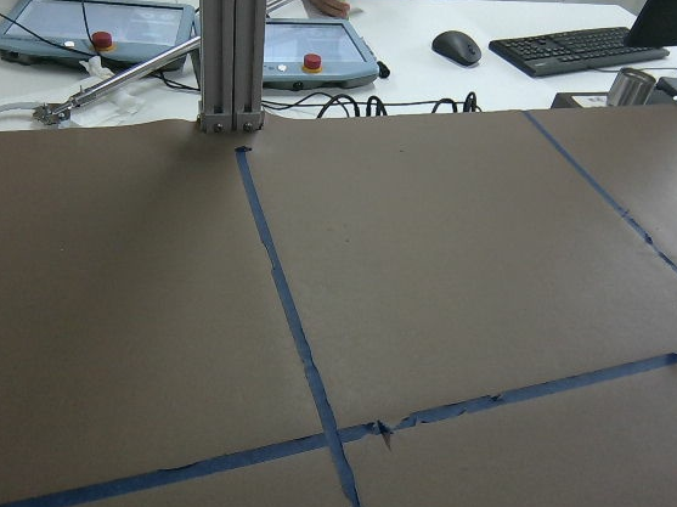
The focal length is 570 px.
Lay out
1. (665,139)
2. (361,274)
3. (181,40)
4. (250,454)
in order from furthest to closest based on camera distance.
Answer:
(181,40)
(665,139)
(361,274)
(250,454)

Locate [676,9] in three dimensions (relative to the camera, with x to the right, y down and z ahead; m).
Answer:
(0.542, -0.392, 0.893)

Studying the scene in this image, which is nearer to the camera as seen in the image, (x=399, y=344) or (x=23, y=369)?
(x=23, y=369)

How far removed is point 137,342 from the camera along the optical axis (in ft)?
1.368

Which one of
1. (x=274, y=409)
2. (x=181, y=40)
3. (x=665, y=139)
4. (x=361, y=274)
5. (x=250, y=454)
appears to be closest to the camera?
(x=250, y=454)

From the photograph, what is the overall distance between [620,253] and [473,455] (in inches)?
11.84

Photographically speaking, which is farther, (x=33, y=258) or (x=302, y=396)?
(x=33, y=258)

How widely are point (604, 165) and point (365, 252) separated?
364 mm

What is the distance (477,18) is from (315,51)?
0.515 metres

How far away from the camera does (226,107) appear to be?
0.602 meters

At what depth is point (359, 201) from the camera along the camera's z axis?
575mm

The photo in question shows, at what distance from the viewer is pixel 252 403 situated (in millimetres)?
393

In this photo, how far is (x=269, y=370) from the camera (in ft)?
1.360

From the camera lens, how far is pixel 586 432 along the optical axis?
0.413 meters

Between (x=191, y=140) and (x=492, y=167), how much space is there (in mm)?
343

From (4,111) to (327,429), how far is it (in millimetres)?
668

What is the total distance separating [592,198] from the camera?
2.089 feet

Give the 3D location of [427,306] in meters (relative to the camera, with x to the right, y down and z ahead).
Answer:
(0.075, 0.045, 0.481)

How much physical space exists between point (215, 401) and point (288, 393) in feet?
0.166

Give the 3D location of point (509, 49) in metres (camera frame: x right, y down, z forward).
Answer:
(0.348, -0.415, 1.140)

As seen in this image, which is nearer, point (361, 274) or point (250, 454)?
point (250, 454)

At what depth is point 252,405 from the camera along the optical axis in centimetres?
39.2

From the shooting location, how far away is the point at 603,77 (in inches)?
45.12
